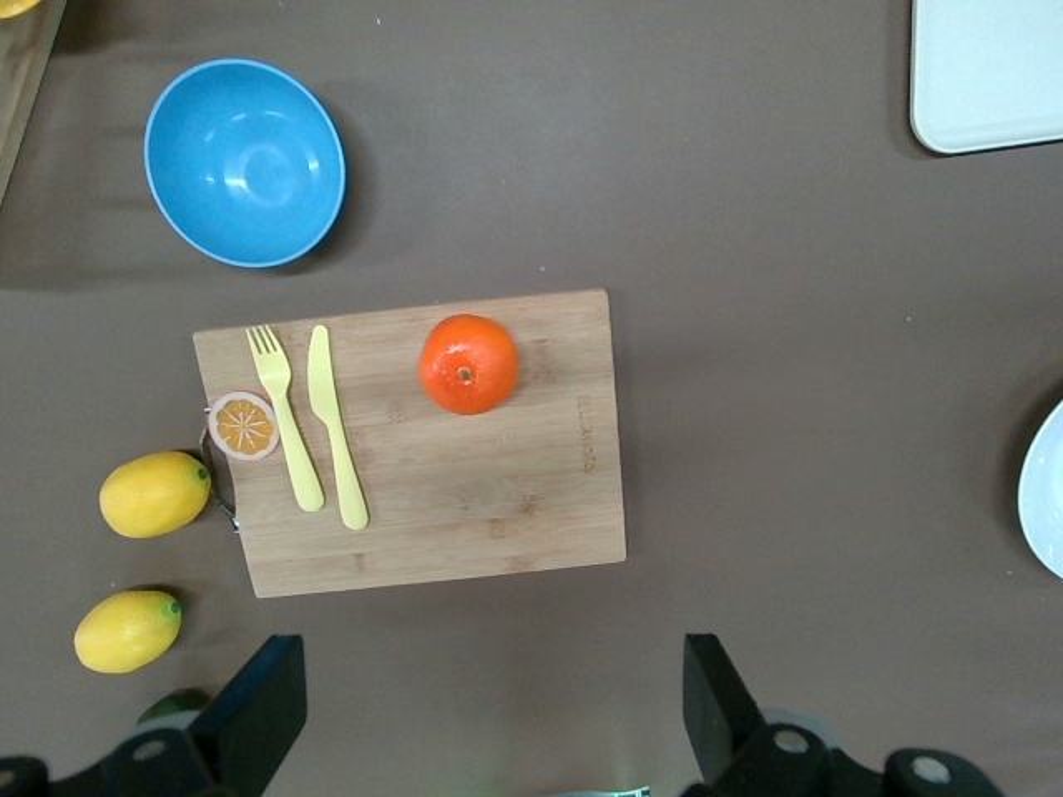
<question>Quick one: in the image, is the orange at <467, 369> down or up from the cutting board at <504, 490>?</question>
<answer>up</answer>
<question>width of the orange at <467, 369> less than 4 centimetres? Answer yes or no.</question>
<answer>no</answer>
